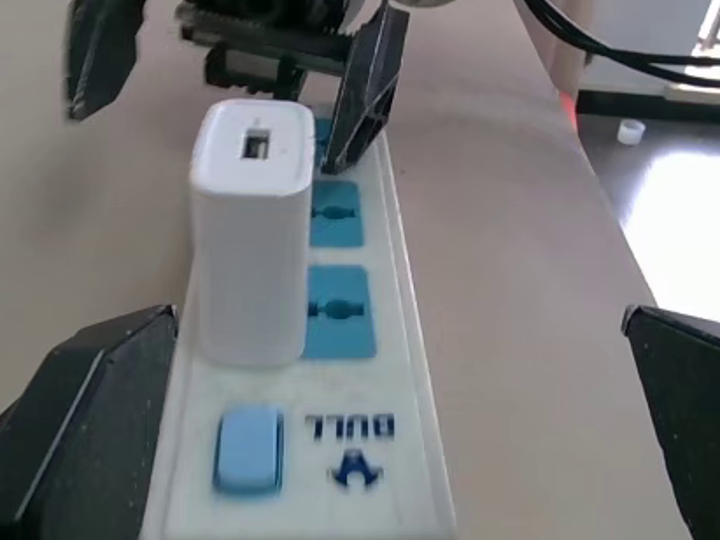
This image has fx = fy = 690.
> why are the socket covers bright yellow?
they're not yellow, they're blue
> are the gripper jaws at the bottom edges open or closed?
they're open
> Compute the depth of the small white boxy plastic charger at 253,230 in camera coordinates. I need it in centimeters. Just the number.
13.3
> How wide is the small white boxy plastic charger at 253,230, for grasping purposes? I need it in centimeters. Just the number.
2.3
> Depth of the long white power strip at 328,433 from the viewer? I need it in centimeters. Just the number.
14.2
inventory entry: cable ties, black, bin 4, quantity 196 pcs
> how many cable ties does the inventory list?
196 pcs
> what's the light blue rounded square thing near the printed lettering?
it looks like a switch button.
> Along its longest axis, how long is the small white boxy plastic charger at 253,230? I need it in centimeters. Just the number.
5.9
